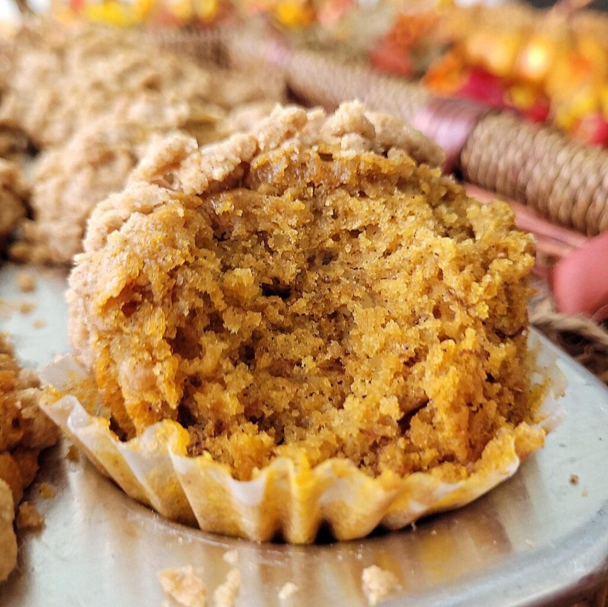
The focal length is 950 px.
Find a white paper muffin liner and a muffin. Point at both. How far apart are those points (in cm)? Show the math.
White paper muffin liner: at (278, 481), depth ≈ 13.0 cm
Muffin: at (308, 310), depth ≈ 15.1 cm
Offset in the image plane ≈ 2.3 cm
Depth offset = 15.1 - 13.0 = 2.1 cm
Straight-line distance = sqrt(offset in the image plane^2 + depth offset^2) = sqrt(2.3^2 + 2.1^2) = 3.1 cm
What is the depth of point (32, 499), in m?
0.15
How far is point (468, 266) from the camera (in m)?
0.14
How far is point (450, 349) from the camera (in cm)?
13.9
